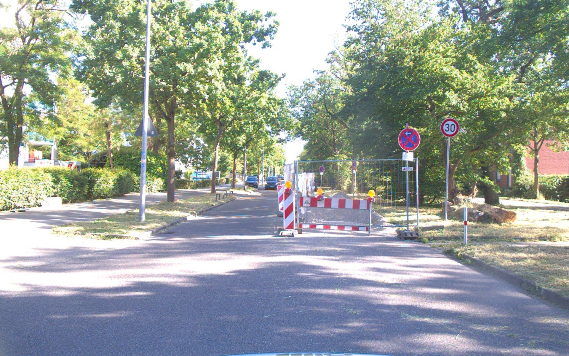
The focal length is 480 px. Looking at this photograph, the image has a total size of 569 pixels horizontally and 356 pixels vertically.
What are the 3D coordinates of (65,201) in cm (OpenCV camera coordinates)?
(-1046, 118, 2236)

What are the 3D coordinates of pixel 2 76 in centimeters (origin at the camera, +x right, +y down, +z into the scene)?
(-1439, -474, 2404)

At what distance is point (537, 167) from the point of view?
4241 cm

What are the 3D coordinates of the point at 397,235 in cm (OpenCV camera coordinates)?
(308, 163, 1357)

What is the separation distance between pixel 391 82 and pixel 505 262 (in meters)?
14.0

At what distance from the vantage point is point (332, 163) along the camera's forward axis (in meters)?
57.8

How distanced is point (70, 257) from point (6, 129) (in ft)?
59.8

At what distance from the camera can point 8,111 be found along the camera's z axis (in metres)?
26.0

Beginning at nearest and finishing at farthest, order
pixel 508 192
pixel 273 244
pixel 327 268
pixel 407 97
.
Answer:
pixel 327 268, pixel 273 244, pixel 407 97, pixel 508 192

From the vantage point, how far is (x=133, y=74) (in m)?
22.8

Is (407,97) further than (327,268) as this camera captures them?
Yes

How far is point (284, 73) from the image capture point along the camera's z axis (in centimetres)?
3423

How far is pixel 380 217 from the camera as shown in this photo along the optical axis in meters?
17.3

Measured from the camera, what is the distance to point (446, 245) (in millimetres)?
11426

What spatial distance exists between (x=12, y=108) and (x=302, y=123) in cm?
3538

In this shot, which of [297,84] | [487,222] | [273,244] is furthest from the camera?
[297,84]

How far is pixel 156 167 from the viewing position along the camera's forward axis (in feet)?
124

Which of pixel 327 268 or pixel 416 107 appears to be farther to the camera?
pixel 416 107

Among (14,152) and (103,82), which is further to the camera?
(14,152)

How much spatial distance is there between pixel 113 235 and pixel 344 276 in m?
7.51

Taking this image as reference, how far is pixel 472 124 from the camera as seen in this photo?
20227 millimetres

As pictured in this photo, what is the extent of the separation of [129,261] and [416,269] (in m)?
5.38

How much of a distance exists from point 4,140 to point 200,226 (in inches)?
691
